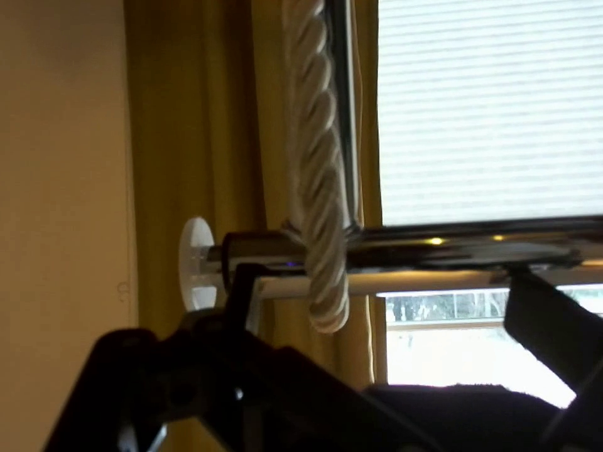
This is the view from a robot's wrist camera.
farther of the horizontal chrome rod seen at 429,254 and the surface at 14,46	The surface at 14,46.
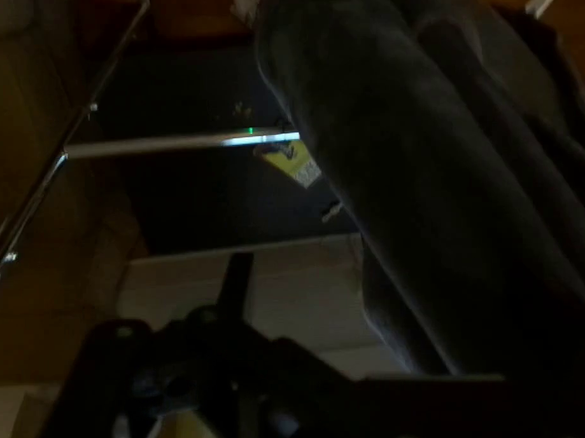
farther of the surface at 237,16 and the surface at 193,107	The surface at 237,16.
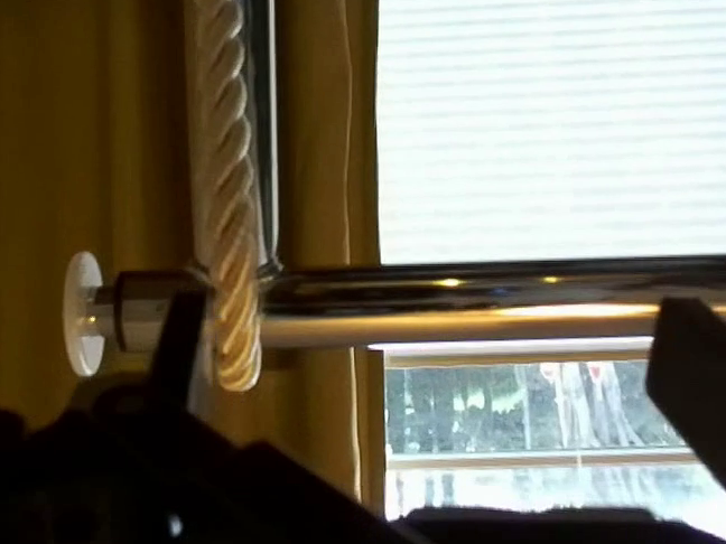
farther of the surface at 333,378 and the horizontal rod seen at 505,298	The surface at 333,378.
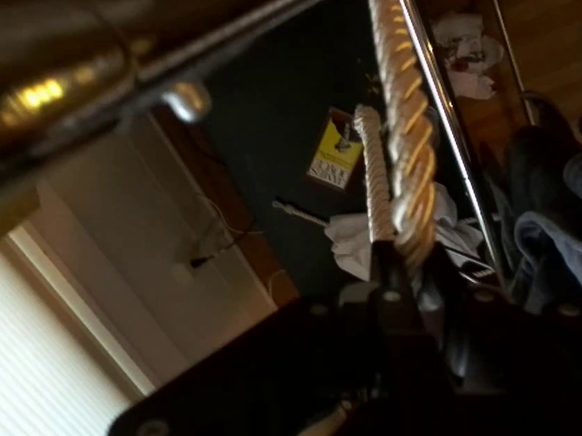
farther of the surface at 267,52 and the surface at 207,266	The surface at 207,266.
